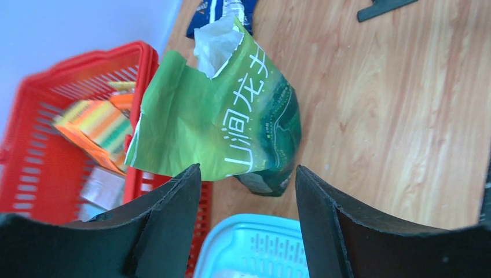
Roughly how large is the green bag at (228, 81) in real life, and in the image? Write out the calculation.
True size ≈ 17.8 cm
Endpoints: (206, 180), (241, 25)
Apparent size = √((241 - 206)² + (180 - 25)²) = 159 px
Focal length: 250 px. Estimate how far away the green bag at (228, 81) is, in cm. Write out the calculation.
Distance from the camera = focal length × true size / apparent size = 250 × 17.8 / 159 = 28.0 cm
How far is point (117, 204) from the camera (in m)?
0.470
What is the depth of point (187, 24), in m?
0.669
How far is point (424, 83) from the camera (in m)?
0.405
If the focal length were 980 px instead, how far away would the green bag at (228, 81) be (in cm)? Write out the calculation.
Distance from the camera = focal length × true size / apparent size = 980 × 17.8 / 159 = 109.7 cm
